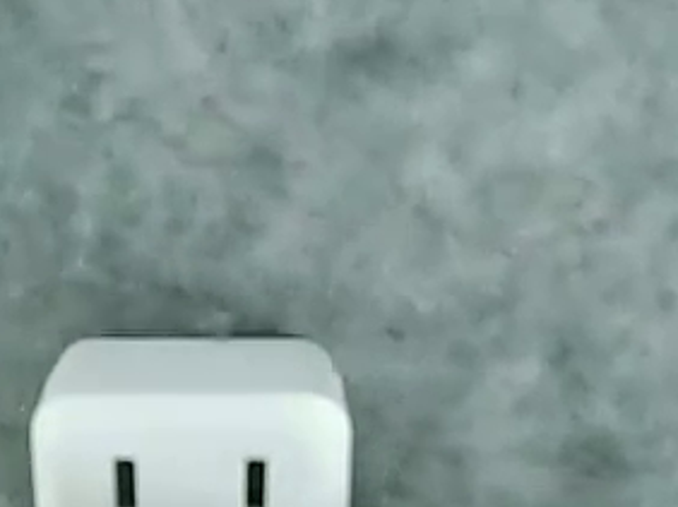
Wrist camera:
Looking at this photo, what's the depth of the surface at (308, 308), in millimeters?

116

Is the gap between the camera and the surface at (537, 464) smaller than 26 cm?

yes

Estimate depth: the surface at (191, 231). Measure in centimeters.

11.4

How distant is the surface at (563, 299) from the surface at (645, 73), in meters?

0.023

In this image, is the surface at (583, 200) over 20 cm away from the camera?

no

